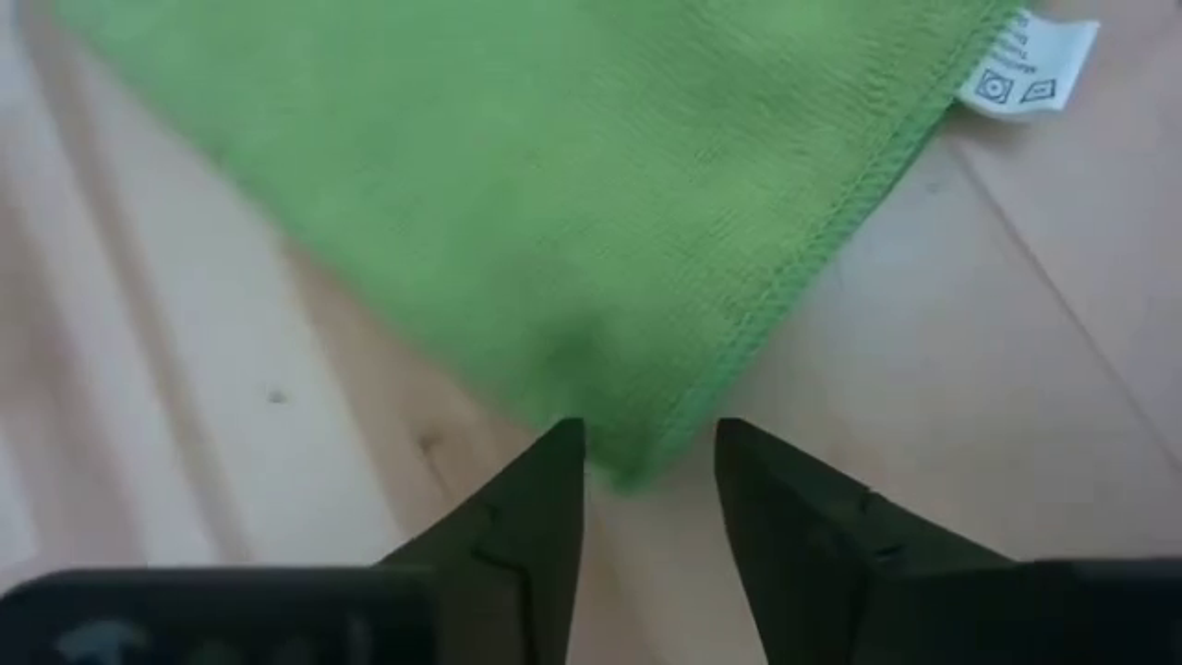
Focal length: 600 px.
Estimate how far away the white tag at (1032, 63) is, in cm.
9.9
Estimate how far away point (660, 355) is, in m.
0.118
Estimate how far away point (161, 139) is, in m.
0.152
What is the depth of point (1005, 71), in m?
0.107
